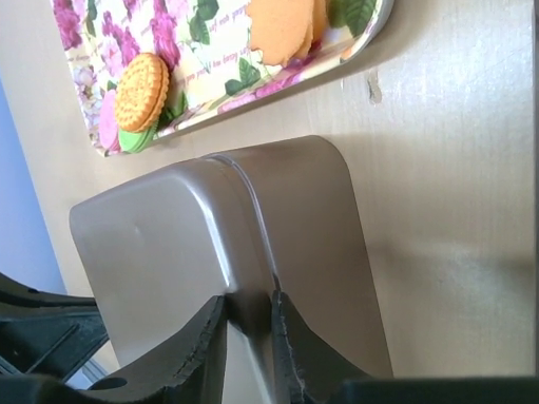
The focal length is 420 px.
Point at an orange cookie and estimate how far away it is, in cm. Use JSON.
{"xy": [143, 82], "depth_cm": 24.3}
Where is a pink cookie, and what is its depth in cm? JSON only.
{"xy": [107, 120], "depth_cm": 32.0}
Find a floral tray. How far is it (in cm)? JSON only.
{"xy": [197, 31], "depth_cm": 21.9}
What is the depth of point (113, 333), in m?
0.26
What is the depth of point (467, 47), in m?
0.12
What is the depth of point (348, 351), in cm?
17.7
